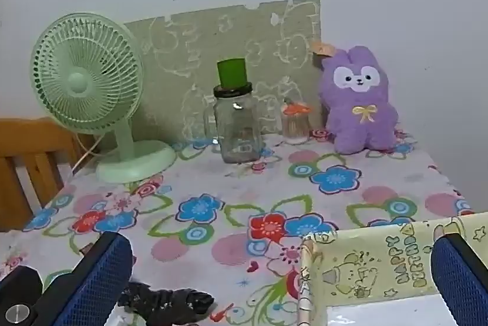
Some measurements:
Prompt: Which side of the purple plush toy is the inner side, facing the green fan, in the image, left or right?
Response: Left.

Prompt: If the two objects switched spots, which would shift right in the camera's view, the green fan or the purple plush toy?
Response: The green fan.

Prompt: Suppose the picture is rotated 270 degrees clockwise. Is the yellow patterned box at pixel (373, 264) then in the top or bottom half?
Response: Top.

